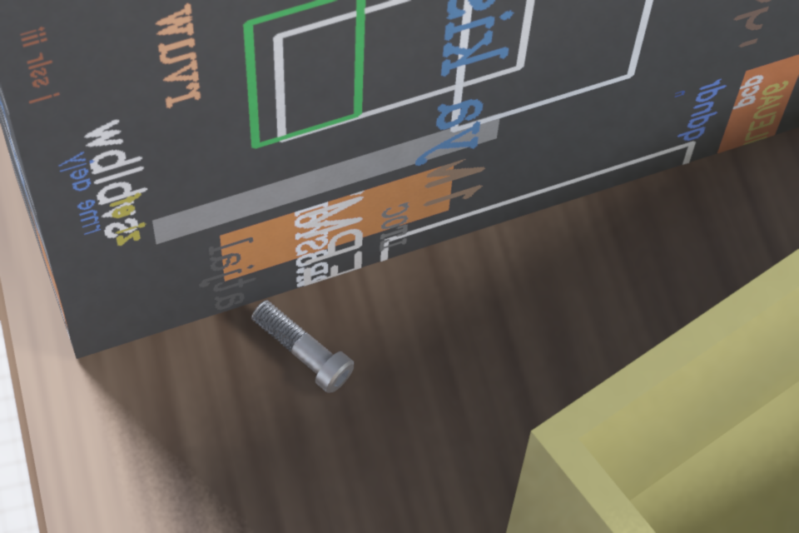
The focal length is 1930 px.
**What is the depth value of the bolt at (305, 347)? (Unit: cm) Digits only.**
43.9

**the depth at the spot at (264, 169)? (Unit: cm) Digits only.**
40.0

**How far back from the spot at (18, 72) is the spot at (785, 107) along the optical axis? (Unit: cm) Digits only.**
12.7

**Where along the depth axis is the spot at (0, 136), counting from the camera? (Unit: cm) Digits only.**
47.1

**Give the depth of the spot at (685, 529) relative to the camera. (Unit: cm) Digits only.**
42.6

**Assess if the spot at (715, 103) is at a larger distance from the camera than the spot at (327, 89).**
Yes

